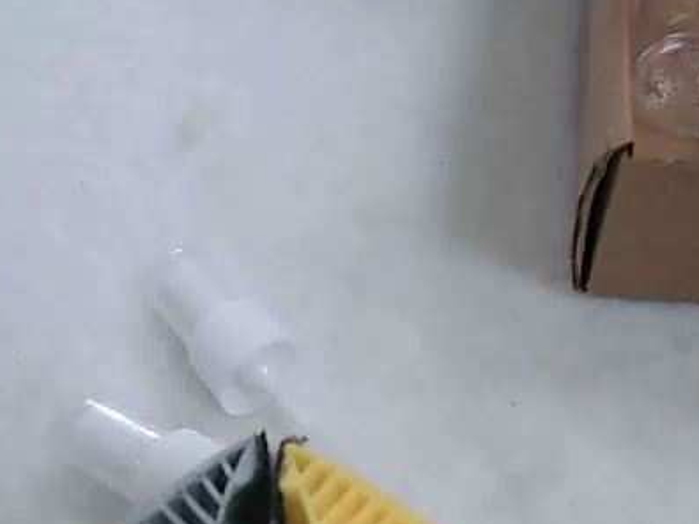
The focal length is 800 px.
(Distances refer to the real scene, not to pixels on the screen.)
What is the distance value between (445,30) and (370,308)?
4.09 inches

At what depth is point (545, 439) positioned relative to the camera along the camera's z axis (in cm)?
17.9

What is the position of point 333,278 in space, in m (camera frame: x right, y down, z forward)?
(-0.004, 0.004, 0.212)

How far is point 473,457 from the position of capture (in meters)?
0.179

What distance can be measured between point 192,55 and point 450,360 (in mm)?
142

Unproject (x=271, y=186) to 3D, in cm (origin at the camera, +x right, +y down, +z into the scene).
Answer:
(-2.3, -2.2, 23.3)

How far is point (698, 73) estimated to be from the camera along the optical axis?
233 millimetres

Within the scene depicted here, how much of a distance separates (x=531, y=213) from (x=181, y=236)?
9.7cm

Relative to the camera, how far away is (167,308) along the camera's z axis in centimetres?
20.9

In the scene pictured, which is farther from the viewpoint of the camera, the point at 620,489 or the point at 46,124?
the point at 46,124

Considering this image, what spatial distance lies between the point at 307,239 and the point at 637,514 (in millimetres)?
108

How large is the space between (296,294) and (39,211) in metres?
0.087

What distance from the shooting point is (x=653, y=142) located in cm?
22.1

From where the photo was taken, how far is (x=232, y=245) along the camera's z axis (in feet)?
0.729

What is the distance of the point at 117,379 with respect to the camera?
20.2 cm

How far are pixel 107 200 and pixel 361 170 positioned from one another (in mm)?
76

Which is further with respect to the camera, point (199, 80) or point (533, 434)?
point (199, 80)

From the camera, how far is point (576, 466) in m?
0.175

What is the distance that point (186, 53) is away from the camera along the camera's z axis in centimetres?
27.0

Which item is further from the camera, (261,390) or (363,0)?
(363,0)

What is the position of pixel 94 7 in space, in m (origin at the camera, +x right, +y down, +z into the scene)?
(-0.091, -0.090, 0.291)
